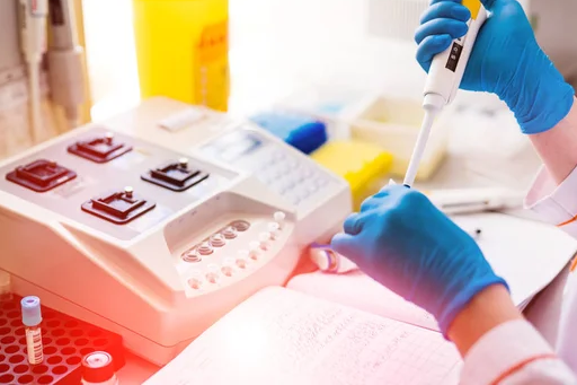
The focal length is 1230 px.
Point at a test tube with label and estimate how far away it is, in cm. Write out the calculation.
Position in the image: (33, 329)
Edges: (29, 296), (36, 364)
Span in the image = √((36 − 29)² + (364 − 296)²) = 68 px
Actual span ≈ 6.8 cm
Depth = focal length × actual span ÷ span in the image = 1230 × 6.8 ÷ 68 = 123.0 cm
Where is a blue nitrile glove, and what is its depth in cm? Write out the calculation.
Position in the image: (415, 253)
Edges: (352, 215), (507, 287)
Span in the image = √((507 − 352)² + (287 − 215)²) = 171 px
Actual span ≈ 15.5 cm
Depth = focal length × actual span ÷ span in the image = 1230 × 15.5 ÷ 171 = 111.5 cm
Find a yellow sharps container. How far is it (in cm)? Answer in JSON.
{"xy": [183, 35], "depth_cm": 163.6}
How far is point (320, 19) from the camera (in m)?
2.05
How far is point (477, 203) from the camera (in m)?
1.52
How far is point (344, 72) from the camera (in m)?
2.07
